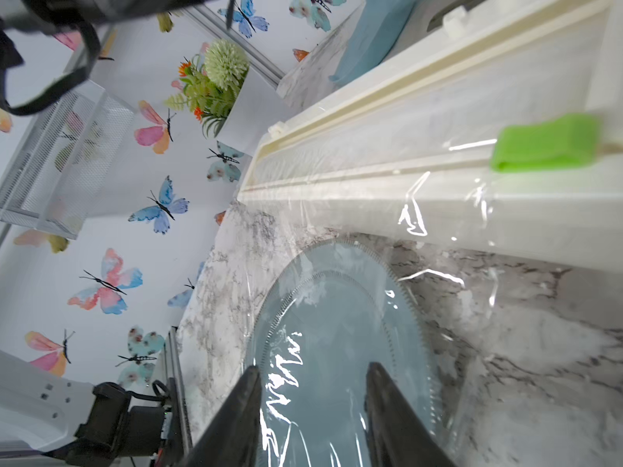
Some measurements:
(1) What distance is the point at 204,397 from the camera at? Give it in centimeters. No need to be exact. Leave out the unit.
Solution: 39
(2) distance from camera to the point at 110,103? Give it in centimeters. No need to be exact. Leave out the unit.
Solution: 48
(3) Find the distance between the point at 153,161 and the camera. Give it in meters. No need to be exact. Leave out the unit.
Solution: 0.66
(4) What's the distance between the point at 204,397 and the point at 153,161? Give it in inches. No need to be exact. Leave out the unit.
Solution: 22
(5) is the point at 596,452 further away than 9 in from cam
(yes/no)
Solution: No
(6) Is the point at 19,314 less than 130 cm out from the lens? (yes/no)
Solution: Yes
